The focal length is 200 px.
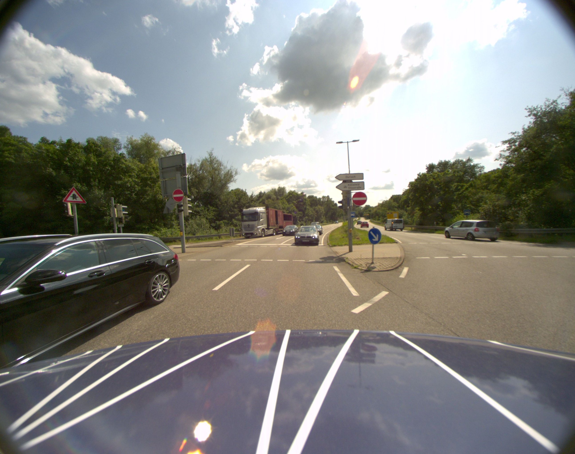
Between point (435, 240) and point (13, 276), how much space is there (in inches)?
821

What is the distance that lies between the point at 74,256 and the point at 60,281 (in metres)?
0.68

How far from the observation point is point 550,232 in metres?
13.9

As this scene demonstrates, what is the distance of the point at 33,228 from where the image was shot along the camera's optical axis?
69.0 ft

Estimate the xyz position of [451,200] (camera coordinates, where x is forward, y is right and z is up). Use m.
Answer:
(28.19, 22.70, 3.93)

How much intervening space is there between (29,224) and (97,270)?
29068 millimetres

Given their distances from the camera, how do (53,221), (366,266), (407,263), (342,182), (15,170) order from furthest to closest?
(53,221), (15,170), (342,182), (407,263), (366,266)

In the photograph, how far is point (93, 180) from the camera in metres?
21.4

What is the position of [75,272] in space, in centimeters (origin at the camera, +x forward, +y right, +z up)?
(288, -304, -61)

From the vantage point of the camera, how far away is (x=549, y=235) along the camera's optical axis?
15361 millimetres

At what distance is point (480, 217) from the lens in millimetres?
19885

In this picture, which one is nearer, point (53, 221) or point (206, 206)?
point (53, 221)

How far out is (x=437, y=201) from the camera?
29.0 metres

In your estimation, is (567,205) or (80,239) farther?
(80,239)

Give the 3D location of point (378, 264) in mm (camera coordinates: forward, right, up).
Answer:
(7593, 3385, -1317)

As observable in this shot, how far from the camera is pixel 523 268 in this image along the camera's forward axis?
651cm

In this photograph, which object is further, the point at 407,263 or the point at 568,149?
the point at 568,149

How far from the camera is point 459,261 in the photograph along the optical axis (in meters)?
7.84

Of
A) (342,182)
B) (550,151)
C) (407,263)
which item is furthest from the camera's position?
(550,151)

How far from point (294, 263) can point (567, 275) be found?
824cm

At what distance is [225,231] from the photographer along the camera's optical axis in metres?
31.6

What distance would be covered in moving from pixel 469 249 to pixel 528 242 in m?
6.98

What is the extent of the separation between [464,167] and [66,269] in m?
70.1
